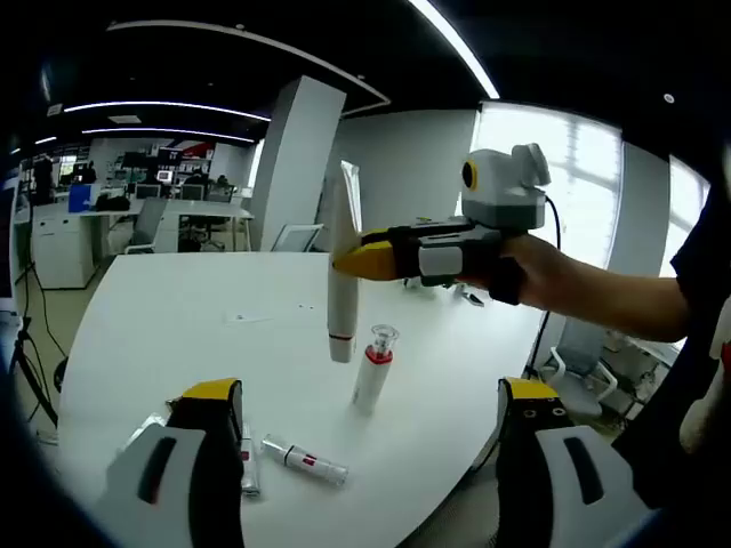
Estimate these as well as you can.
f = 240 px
Let me check the distance from the small white bottle near (x=371, y=371) to the white table near (x=171, y=331). Report lengths in cm. Round it. Just the number.
47
Quick one: depth of the white table near (x=171, y=331)? Report lengths in cm. Round it. Just the number.
41
Please report the distance between the lens and the small white bottle near (x=371, y=371). Report lengths in cm. Round it. Just the number.
36
